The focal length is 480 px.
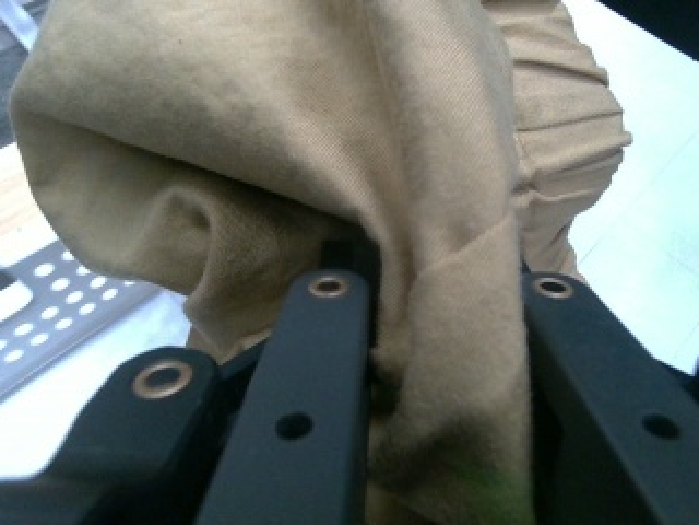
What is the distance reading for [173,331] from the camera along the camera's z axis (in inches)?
12.51

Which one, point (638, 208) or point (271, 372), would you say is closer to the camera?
point (271, 372)

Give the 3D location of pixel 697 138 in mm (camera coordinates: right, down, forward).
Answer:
(329, -117, 423)

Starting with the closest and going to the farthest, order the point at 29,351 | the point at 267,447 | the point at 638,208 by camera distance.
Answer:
the point at 267,447
the point at 29,351
the point at 638,208

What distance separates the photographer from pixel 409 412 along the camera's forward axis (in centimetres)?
7.1

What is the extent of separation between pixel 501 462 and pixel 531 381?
0.01 meters

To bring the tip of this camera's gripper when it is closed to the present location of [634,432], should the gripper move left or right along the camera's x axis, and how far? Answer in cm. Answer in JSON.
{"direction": "right", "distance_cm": 1.9}

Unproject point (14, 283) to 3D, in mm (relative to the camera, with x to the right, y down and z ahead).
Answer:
(-223, 14, 331)

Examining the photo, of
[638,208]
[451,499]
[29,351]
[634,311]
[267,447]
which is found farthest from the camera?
[638,208]

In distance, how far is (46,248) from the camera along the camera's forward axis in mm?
343

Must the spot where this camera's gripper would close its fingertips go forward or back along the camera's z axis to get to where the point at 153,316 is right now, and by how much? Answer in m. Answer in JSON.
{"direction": "forward", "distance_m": 0.215}

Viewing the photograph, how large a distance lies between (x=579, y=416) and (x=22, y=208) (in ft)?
1.33

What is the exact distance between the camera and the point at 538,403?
0.07 metres

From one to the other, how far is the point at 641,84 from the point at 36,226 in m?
0.55

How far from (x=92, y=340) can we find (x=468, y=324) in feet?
1.01

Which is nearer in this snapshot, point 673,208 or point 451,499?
point 451,499

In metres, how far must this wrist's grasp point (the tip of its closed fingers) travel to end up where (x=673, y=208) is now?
0.38

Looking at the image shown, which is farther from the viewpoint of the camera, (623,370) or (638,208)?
(638,208)

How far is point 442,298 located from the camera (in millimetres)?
71

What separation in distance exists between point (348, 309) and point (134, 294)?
291mm

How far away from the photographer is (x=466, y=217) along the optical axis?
73 mm

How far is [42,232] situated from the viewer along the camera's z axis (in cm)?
34.9

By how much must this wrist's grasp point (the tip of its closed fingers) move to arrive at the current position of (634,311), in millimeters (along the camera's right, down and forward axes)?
(200, 41, 230)

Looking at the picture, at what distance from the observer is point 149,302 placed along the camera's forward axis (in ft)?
1.07

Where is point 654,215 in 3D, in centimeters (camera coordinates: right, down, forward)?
(25.6, -3.9, 37.9)

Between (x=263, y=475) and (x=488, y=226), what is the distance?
4.8 centimetres

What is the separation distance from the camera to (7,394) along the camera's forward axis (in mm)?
297
